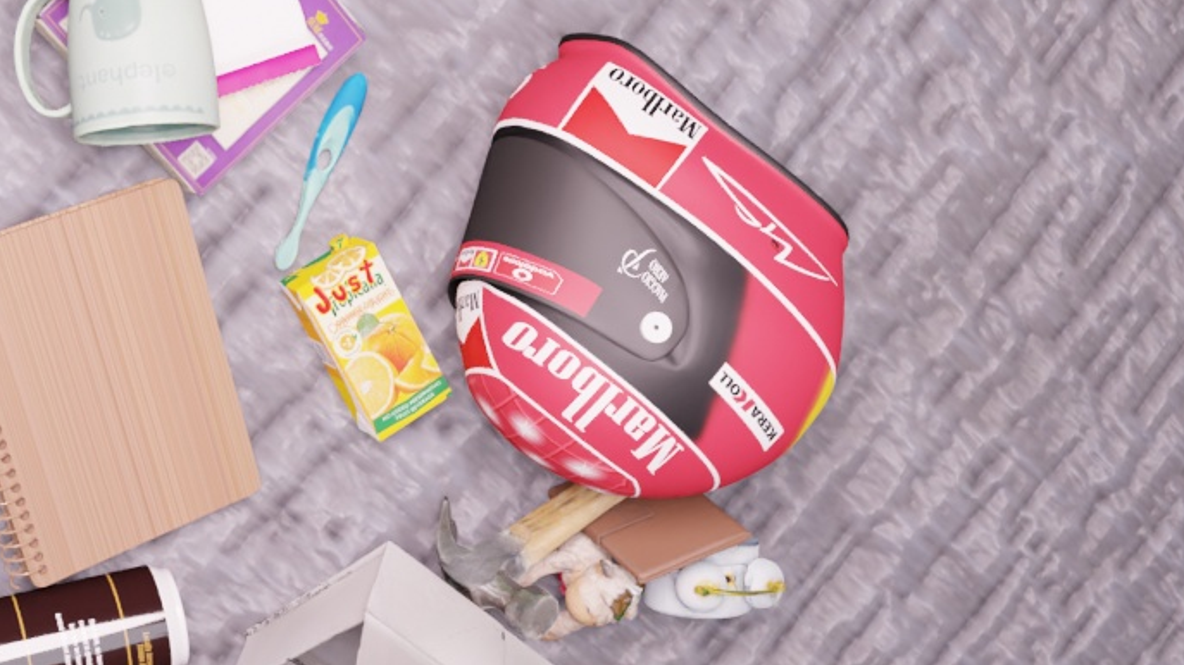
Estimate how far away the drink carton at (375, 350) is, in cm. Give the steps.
Opposite edges: (323, 253), (413, 422)
True span across the view ~ 12.4 cm
Span in the image = sqrt((413 - 323)**2 + (422 - 253)**2) = 191 px
Focal length ~ 1580 px
Distance from the camera = focal length * true span / span in the image = 1580 * 12.4 / 191 = 102.6 cm
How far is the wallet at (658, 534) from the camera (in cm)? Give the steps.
Opposite edges: (585, 529), (751, 536)
True span across the view ~ 11.3 cm
Span in the image = sqrt((751 - 585)**2 + (536 - 529)**2) = 166 px
Distance from the camera = focal length * true span / span in the image = 1580 * 11.3 / 166 = 107.6 cm
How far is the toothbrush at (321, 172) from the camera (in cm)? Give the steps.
Opposite edges: (361, 73), (275, 265)
True span across the view ~ 13.4 cm
Span in the image = sqrt((361 - 275)**2 + (265 - 73)**2) = 210 px
Distance from the camera = focal length * true span / span in the image = 1580 * 13.4 / 210 = 100.8 cm
